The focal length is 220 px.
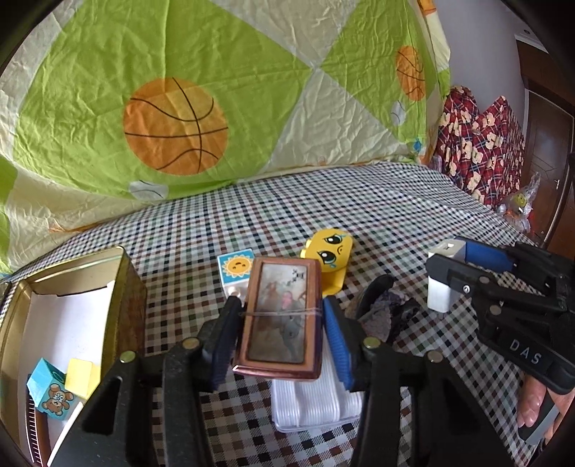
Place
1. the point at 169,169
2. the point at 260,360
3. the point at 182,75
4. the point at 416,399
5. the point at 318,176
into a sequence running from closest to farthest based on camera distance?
1. the point at 416,399
2. the point at 260,360
3. the point at 182,75
4. the point at 169,169
5. the point at 318,176

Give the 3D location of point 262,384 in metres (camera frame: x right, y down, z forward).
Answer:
(-0.013, 0.093, 0.127)

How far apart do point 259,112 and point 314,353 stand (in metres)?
0.332

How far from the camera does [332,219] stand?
0.931 feet

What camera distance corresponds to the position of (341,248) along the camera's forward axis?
0.190 metres

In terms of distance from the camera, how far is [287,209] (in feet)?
1.009

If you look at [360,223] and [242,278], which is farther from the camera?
[360,223]

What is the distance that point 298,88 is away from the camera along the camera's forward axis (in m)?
0.296

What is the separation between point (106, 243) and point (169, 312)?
197mm

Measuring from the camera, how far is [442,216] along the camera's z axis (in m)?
0.296

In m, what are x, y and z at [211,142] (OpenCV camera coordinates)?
(-0.104, -0.154, 0.291)

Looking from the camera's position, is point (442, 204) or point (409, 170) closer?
point (442, 204)

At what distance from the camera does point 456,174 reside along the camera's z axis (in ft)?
1.692

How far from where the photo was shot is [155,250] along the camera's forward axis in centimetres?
24.3

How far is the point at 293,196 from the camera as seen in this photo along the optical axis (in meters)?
0.336

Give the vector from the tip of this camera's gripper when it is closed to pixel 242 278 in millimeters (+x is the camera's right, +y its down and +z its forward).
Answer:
(-30, -9, 35)

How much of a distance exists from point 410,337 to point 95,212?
1.520ft

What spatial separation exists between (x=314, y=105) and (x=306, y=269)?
12.95 inches

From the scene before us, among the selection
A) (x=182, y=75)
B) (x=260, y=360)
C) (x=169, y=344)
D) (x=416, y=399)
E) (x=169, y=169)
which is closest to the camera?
(x=416, y=399)

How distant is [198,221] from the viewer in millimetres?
291

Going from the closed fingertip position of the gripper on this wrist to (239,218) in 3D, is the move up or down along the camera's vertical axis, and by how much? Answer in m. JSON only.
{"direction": "up", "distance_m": 0.071}

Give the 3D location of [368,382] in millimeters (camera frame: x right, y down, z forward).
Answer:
(30, 47, 61)

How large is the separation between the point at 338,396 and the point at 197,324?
12.2 cm

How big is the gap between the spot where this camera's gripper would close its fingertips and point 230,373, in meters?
0.065

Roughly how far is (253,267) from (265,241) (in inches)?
4.87

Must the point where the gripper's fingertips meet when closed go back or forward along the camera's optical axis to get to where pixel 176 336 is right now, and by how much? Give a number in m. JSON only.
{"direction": "forward", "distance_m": 0.024}

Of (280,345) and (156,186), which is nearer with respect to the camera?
(280,345)
